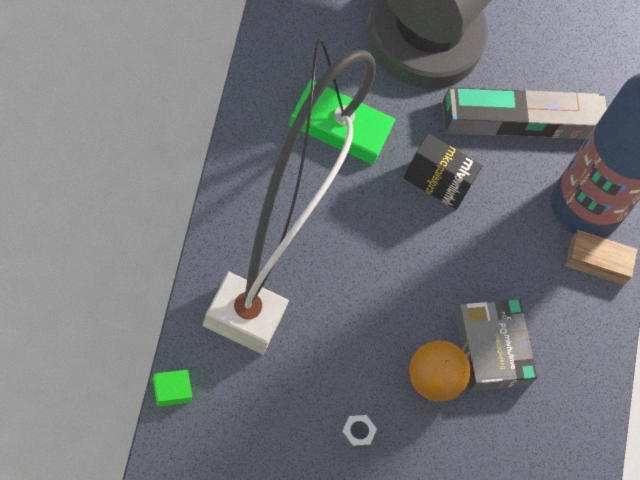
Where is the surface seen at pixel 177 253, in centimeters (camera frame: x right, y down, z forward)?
(-23.4, 2.2, 259.9)

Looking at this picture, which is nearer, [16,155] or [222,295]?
[222,295]

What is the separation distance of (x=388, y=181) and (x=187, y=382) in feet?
1.13

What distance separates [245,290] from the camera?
1666 mm

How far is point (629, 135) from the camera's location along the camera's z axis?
162.4 centimetres

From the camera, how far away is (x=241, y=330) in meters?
1.67

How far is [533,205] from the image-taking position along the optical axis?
72.09 inches

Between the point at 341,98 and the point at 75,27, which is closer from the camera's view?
the point at 341,98

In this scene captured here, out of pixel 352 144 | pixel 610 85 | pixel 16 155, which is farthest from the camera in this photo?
pixel 16 155

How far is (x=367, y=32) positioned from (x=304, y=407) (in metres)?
0.47

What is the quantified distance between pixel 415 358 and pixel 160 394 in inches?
10.70

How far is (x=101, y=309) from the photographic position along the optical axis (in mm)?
2537

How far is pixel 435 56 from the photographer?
1.85 m

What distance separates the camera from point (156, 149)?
8.759ft

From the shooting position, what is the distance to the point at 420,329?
1.74 metres

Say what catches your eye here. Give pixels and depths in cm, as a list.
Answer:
- box [521,112]: 183.7 cm

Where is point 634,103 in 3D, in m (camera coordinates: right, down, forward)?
(0.319, -0.139, 1.610)

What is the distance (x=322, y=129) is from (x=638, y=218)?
0.39 metres
